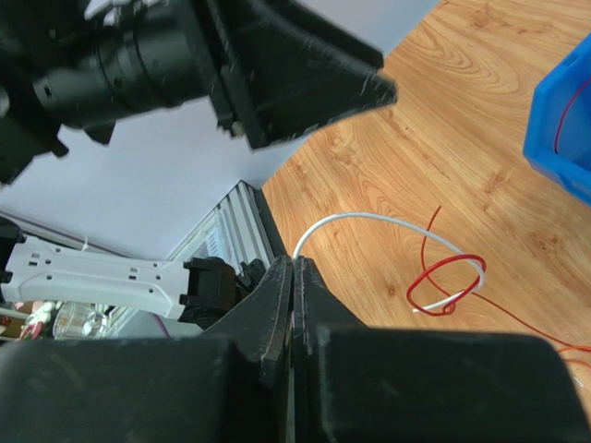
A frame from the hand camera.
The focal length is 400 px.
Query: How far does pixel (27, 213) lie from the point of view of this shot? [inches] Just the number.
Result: 28.0
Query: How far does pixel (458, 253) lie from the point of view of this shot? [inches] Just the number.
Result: 17.2
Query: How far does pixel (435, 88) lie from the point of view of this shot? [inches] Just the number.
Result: 21.9
